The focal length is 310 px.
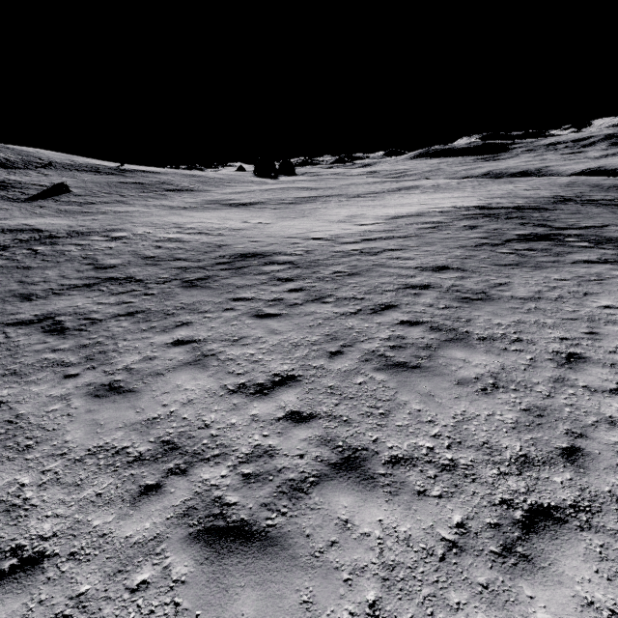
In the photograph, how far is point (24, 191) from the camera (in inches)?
1287

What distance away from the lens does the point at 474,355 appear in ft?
21.2

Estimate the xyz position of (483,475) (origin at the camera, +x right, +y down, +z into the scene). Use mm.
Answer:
(2289, 2188, 4059)

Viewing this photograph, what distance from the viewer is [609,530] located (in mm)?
3387

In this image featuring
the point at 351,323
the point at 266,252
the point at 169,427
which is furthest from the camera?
the point at 266,252

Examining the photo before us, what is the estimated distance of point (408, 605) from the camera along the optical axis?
9.58ft

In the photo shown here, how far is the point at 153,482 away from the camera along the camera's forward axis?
428cm

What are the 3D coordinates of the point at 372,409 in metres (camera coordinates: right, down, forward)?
(1.08, 1.72, 5.25)

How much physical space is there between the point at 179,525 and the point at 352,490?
2168 millimetres

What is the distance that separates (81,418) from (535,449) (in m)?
7.36

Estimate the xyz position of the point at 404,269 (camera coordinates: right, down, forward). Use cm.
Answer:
(358, -147, 1163)

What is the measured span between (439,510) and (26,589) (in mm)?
4584

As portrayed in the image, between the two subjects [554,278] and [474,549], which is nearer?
[474,549]

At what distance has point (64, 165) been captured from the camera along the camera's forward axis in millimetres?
51688

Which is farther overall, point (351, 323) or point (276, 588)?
point (351, 323)

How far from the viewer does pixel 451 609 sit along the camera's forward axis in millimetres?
2877

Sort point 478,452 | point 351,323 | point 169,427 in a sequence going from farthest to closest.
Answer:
point 351,323 → point 169,427 → point 478,452

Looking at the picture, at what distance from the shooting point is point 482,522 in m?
3.54

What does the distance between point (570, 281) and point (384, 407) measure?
8.89m

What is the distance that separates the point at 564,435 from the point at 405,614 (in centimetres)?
345

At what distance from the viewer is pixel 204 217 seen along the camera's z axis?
25.9m

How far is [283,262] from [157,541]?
11.0m

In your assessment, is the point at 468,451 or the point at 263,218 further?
the point at 263,218
